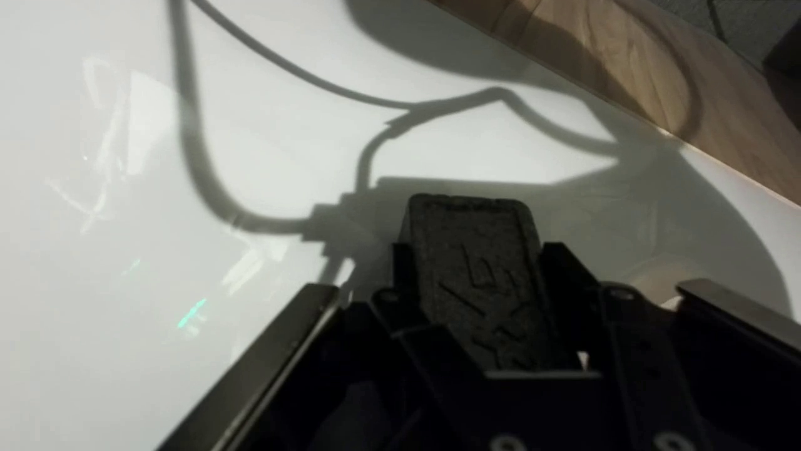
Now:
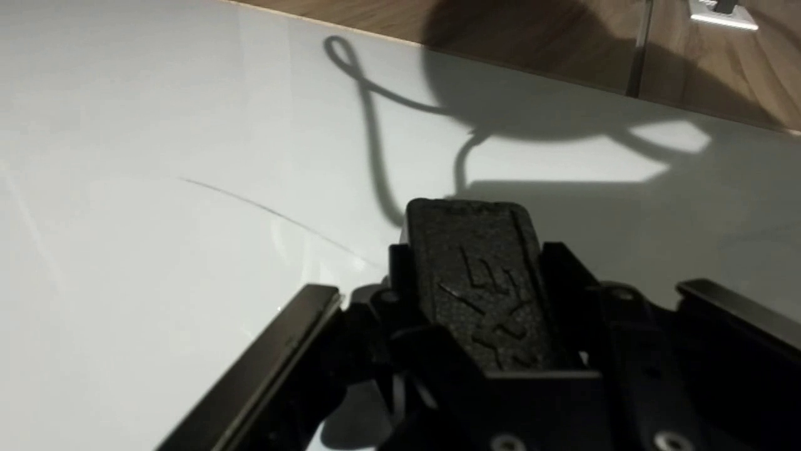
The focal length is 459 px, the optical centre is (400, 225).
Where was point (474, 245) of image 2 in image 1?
moved
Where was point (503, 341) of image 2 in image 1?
moved
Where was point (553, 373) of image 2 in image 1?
on the gripper
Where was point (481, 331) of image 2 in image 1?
moved
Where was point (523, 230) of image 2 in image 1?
on the gripper
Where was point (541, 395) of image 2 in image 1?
on the gripper
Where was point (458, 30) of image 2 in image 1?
out of view
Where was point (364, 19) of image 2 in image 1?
out of view
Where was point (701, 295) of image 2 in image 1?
on the gripper
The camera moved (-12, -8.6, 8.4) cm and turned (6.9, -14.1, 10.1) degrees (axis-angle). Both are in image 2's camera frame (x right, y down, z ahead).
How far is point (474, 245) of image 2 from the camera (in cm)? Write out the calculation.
Same point in image 1: it moved, so can't triangulate
Depth by eye ~ 16.4 cm
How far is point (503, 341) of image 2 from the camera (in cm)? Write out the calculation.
Same point in image 1: it moved, so can't triangulate
Depth by eye ~ 13.7 cm
